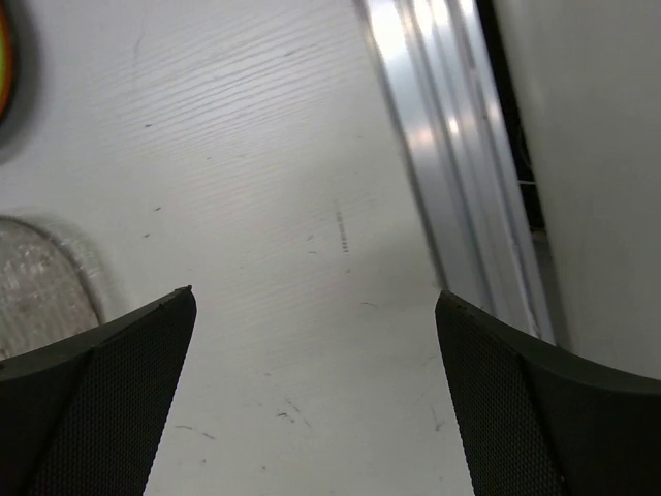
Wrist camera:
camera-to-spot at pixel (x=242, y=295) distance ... 0.30m
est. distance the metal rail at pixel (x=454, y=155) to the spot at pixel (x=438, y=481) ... 0.27m
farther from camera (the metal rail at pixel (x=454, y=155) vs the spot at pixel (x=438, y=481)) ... the spot at pixel (x=438, y=481)
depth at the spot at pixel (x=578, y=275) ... 0.28m
